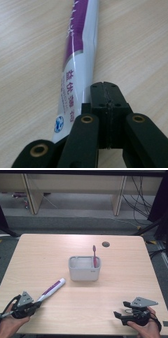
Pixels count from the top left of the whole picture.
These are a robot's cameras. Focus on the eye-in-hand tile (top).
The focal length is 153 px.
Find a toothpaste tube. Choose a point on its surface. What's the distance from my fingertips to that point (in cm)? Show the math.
Where the fingertips would meet: pixel (103, 94), depth ~ 11.4 cm
Toothpaste tube: pixel (78, 70), depth ~ 10.9 cm
Forward = object depth - fingertip depth = 10.9 - 11.4 = -0.5 cm
Right of the fingertips ~ -1.9 cm
Down from the fingertips ~ -1.7 cm
Straight-line distance = sqrt(forward**2 + right**2 + down**2) = sqrt((-0.5)**2 + (-1.9)**2 + (-1.7)**2) = 2.6 cm
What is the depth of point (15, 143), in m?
0.117
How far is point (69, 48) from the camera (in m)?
0.124
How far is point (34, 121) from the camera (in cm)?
12.5
